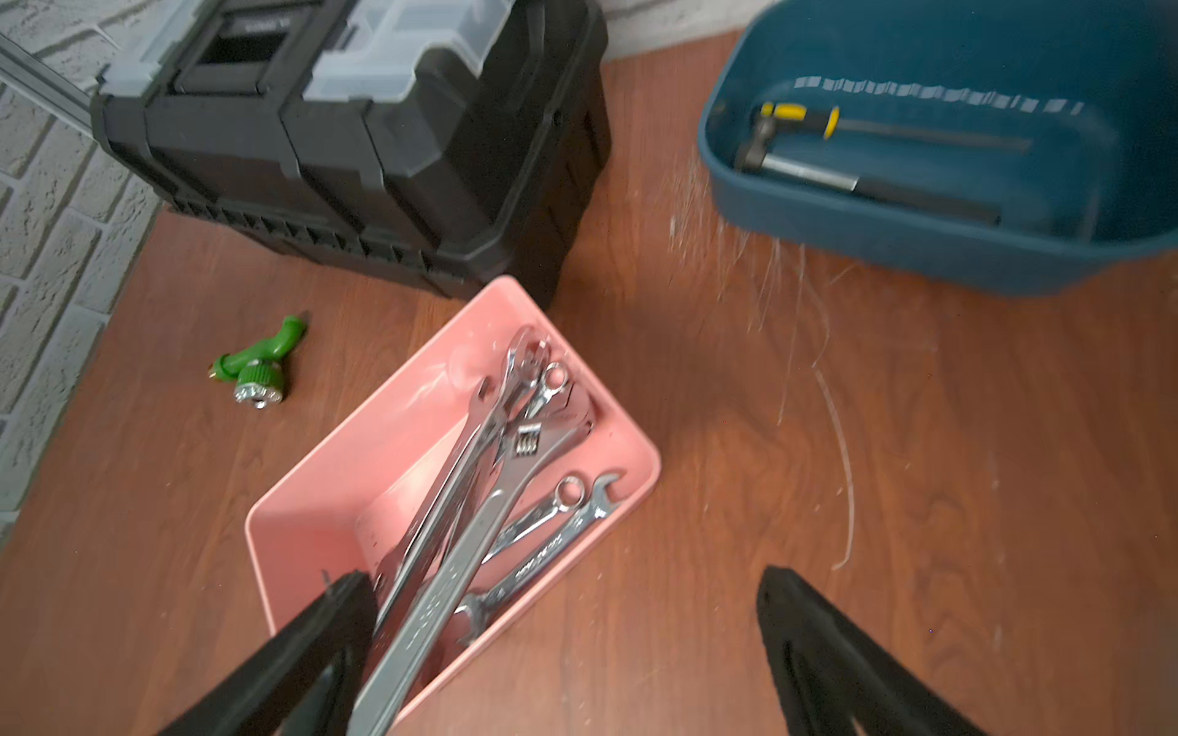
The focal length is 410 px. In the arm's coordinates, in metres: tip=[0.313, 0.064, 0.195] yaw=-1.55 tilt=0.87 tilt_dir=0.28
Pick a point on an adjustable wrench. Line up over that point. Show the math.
Adjustable wrench: at (474, 541)
Spot straight below the gripper: (665, 559)
Offset right in the picture ≈ -0.107 m
Offset up in the picture ≈ 0.010 m
Picture right, in the arm's axes = (cos(yaw), sin(yaw)) = (cos(-1.55), sin(-1.55)) = (0.021, -1.000)
Picture up, in the arm's axes = (-sin(yaw), cos(yaw)) = (1.000, 0.021)
Move = offset right × picture right + offset up × picture up = -0.107 × (0.021, -1.000) + 0.010 × (1.000, 0.021) = (0.008, 0.107) m
Target = tip + move = (0.313, 0.064) + (0.008, 0.107) = (0.321, 0.171) m
Distance to move = √(0.008² + 0.107²) = 0.107 m
Lined up already (within 0.02 m)? 0.107 ≥ 0.02, so no
